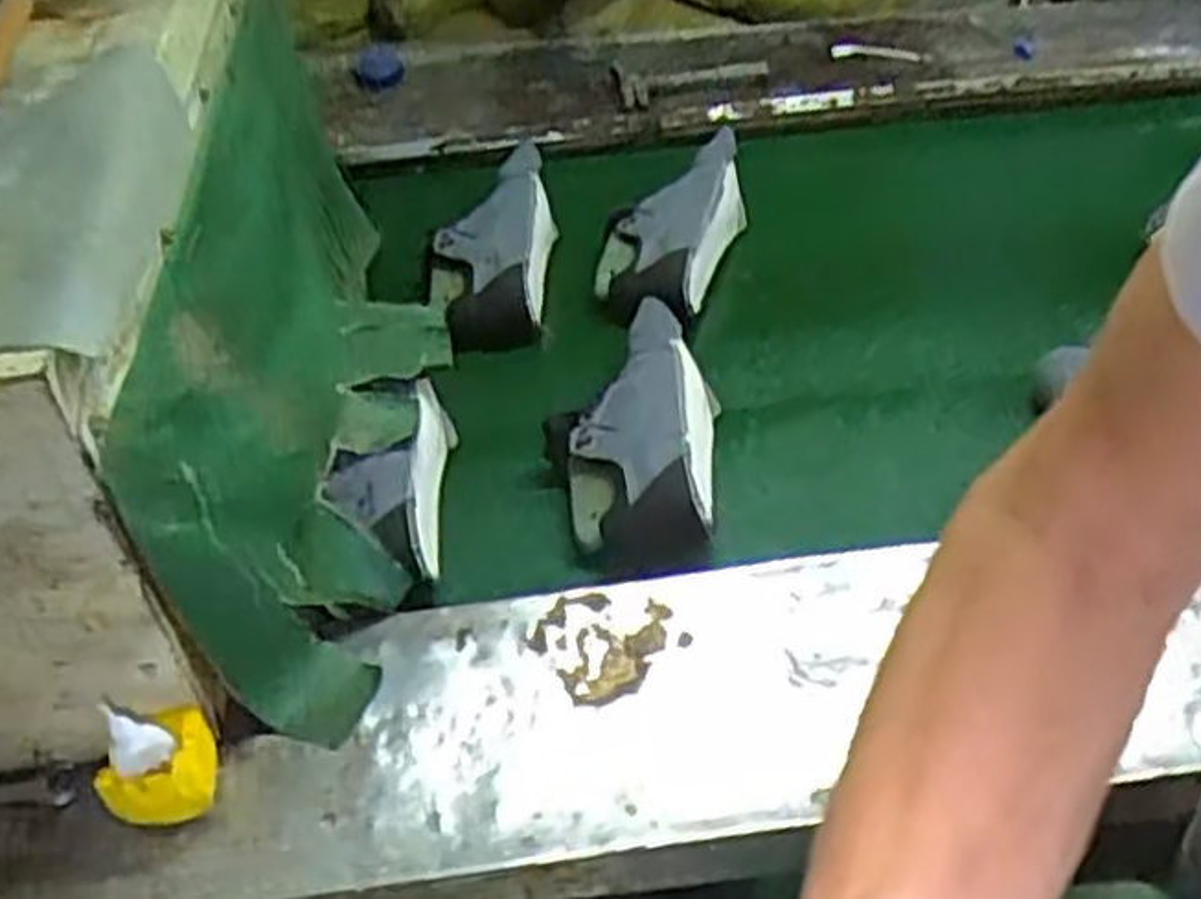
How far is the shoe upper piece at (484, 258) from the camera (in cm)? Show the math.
Edge pixels: (516, 146), (524, 347)
Physical span: about 22.2 cm
Span in pixels = sqrt((524 - 516)^2 + (347 - 146)^2) = 201 px
Focal length: about 1220 px
Distance from the camera = focal length * physical span / span in pixels = 1220 * 22.2 / 201 = 134.7 cm
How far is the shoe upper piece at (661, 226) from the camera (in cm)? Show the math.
Edge pixels: (730, 127), (622, 325)
Physical span: about 24.7 cm
Span in pixels = sqrt((730 - 622)^2 + (325 - 127)^2) = 226 px
Distance from the camera = focal length * physical span / span in pixels = 1220 * 24.7 / 226 = 133.3 cm
